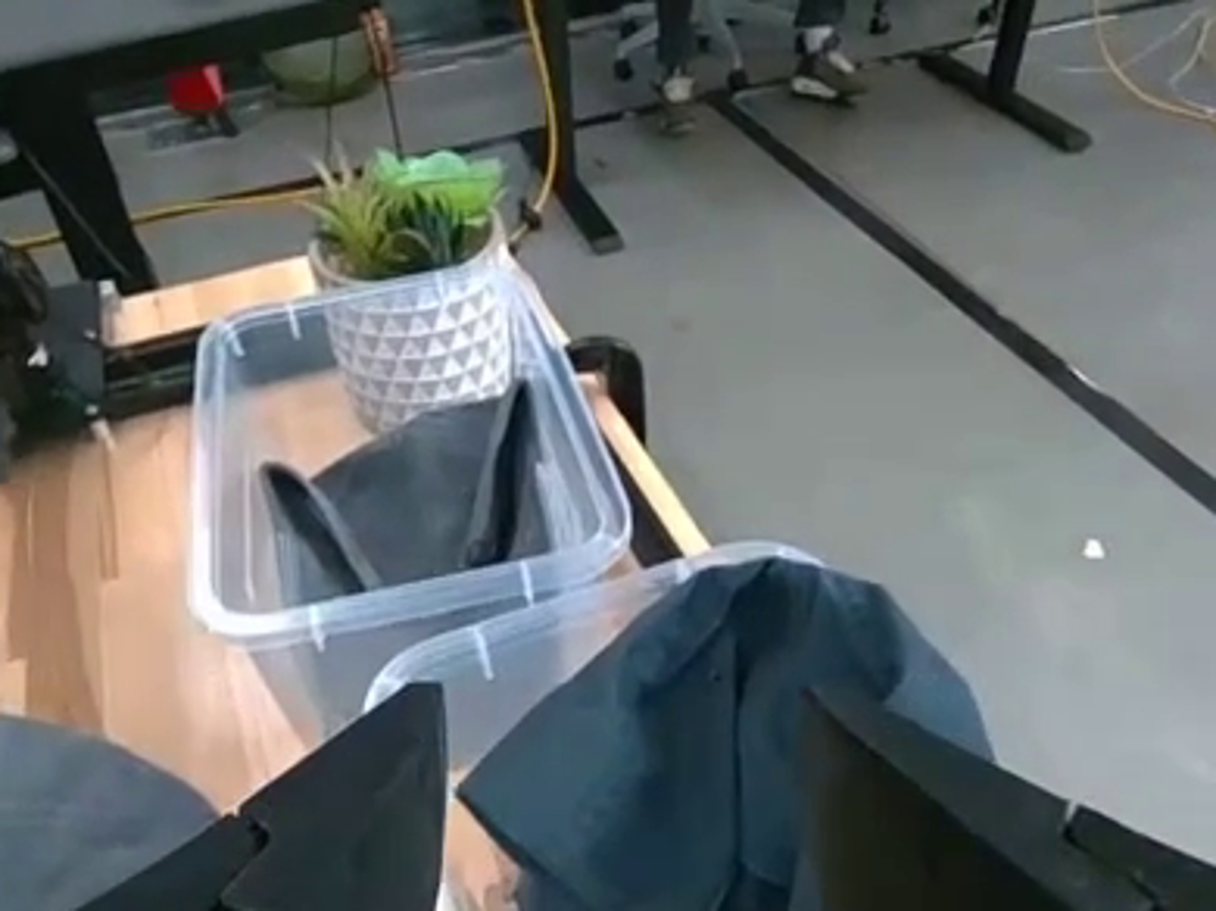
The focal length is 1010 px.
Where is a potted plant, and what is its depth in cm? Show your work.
Pixel: (406, 213)
Edges: (401, 156), (418, 414)
Apparent size = sqrt((418 - 401)^2 + (414 - 156)^2) = 259 px
Real size ≈ 17.1 cm
Distance = focal length * real size / apparent size = 1010 * 17.1 / 259 = 66.7 cm
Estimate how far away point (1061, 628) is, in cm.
160.5
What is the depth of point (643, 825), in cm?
35.0
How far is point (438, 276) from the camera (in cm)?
58.3
